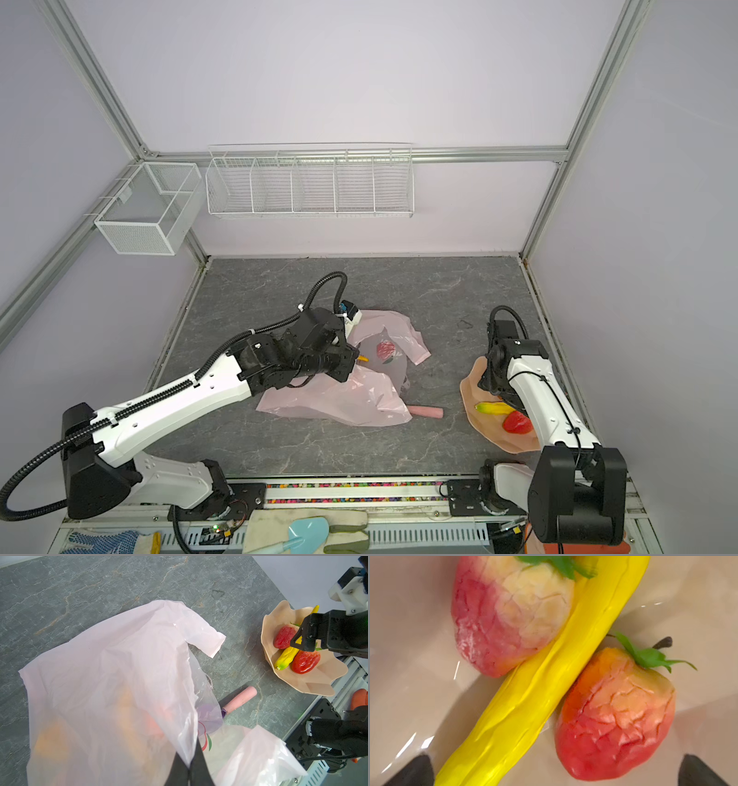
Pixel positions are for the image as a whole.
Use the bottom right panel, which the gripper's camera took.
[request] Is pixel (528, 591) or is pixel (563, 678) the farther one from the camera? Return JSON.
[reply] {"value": "pixel (563, 678)"}
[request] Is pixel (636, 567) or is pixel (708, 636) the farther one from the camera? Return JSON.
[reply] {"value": "pixel (708, 636)"}
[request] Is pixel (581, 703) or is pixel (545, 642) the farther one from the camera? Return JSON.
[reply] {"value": "pixel (581, 703)"}
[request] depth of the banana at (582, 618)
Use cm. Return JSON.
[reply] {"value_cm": 12.6}
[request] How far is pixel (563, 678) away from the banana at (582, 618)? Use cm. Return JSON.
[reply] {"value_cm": 3.0}
